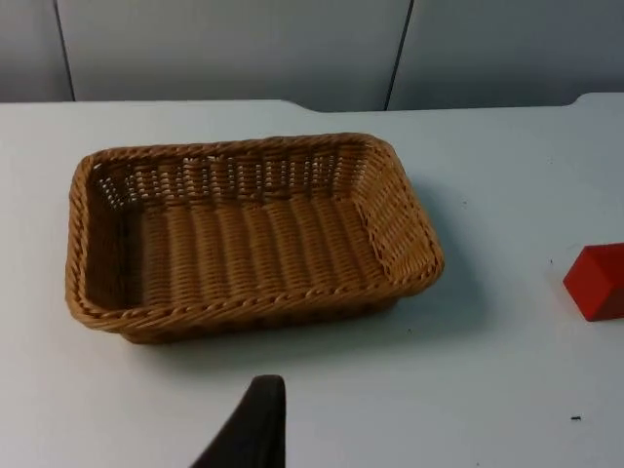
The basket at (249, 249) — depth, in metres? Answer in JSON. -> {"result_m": 0.560}
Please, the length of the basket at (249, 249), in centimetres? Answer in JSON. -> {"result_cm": 29.7}
